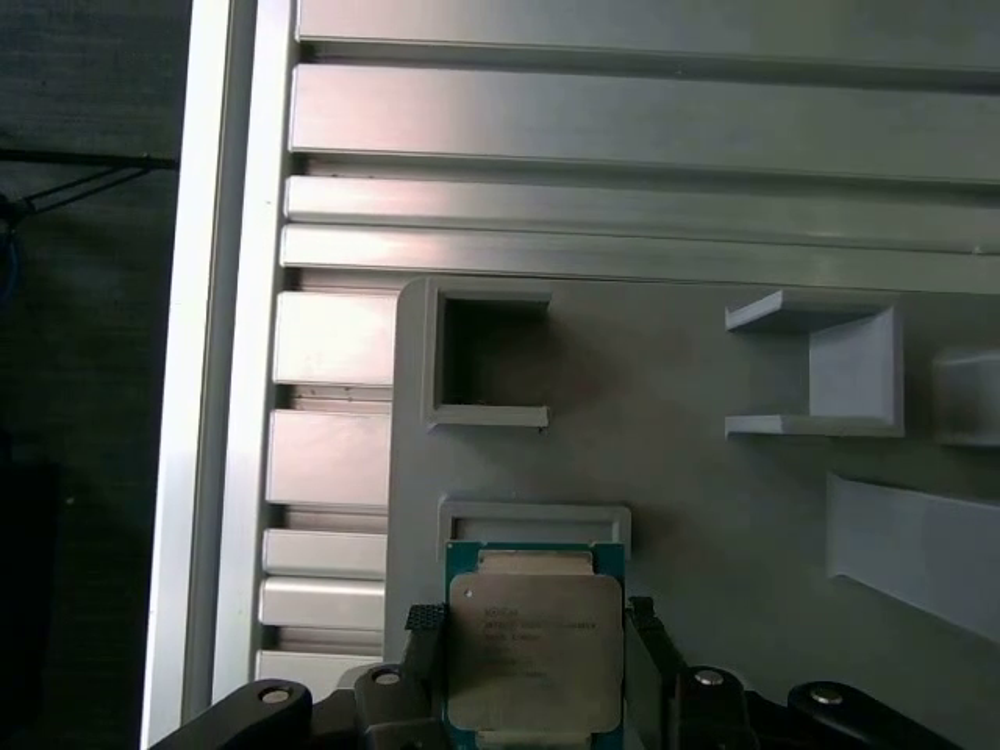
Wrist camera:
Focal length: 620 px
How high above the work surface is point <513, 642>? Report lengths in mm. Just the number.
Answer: 57
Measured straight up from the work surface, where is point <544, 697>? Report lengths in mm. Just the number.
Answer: 57
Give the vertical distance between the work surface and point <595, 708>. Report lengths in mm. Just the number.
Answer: 57
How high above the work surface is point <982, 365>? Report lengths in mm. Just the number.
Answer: 24
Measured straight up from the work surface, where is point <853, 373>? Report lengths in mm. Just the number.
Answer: 31
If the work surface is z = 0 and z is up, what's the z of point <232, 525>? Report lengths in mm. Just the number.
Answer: 0
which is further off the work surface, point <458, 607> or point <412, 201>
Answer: point <458, 607>
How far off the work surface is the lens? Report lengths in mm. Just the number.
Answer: 209
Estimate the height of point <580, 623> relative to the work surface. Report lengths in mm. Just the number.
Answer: 57
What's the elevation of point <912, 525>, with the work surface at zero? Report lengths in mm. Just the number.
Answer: 43
